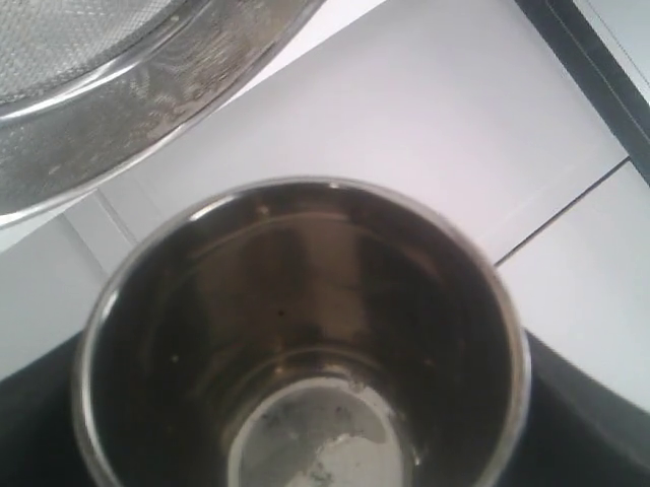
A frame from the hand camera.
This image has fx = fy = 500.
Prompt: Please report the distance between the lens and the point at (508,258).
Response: About 93.9 centimeters.

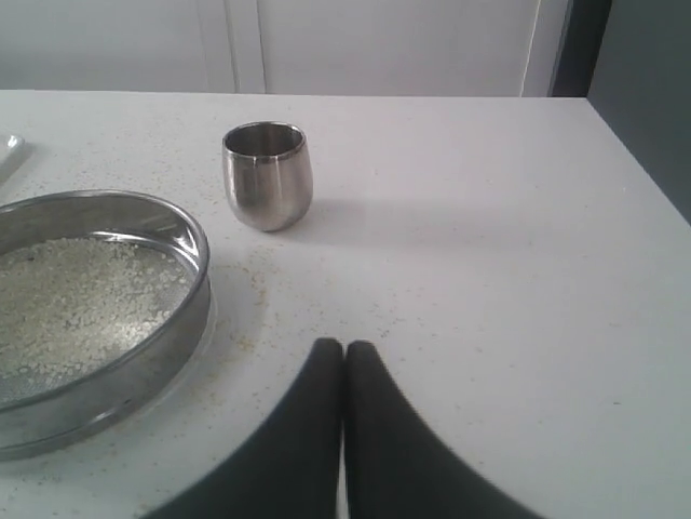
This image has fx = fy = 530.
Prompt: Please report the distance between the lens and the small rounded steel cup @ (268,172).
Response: About 41.2 centimeters.

